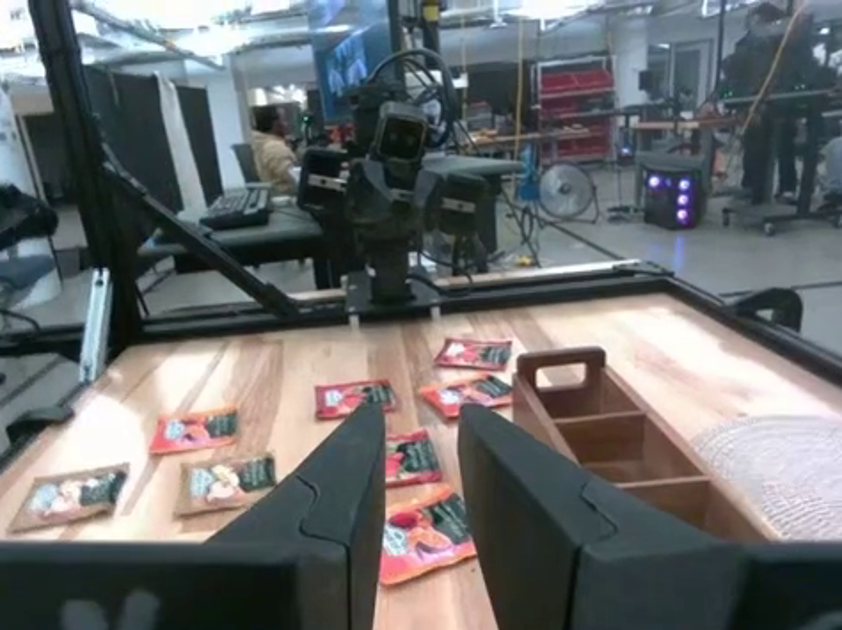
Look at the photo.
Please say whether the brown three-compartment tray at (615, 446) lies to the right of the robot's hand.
Yes
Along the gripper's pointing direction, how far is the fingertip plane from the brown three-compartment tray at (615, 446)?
242 mm
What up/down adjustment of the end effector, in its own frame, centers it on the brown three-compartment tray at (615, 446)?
161 mm down
